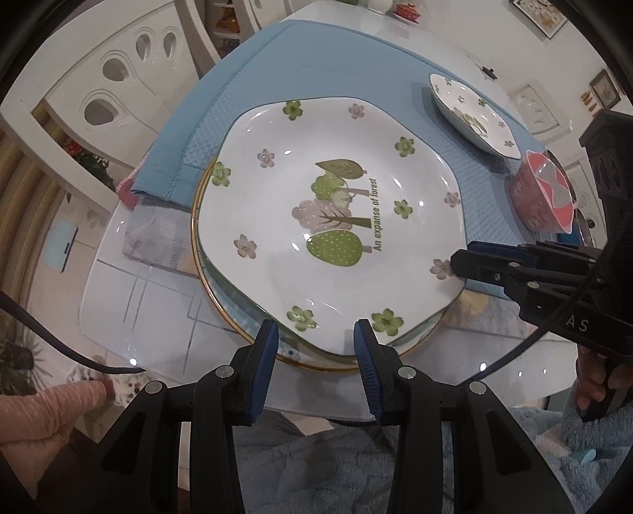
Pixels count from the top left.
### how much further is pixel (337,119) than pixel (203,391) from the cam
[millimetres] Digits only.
110

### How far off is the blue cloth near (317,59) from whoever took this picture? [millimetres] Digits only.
250

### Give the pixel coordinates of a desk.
(139,297)

